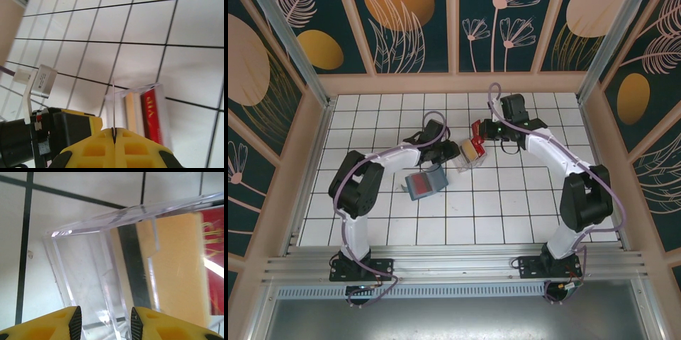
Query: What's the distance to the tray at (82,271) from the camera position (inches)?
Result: 5.4 in
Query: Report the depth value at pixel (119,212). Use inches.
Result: 5.9 in
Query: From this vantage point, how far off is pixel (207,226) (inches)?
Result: 5.0 in
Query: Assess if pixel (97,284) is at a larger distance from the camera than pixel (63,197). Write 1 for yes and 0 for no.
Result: 1
